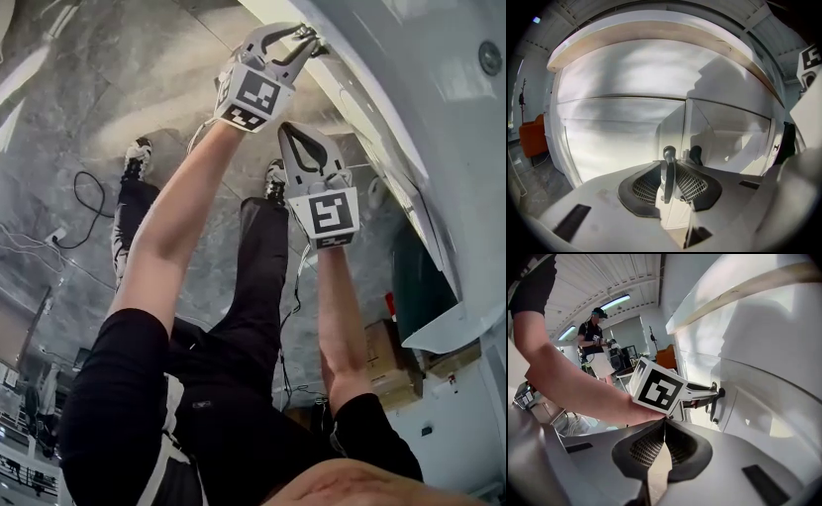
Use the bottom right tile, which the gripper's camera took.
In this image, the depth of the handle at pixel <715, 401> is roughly 6.6 in.
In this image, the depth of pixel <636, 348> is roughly 147.8 in.
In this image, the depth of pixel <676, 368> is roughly 76.0 in.
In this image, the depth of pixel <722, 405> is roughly 6.7 in.
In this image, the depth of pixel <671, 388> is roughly 4.7 in.
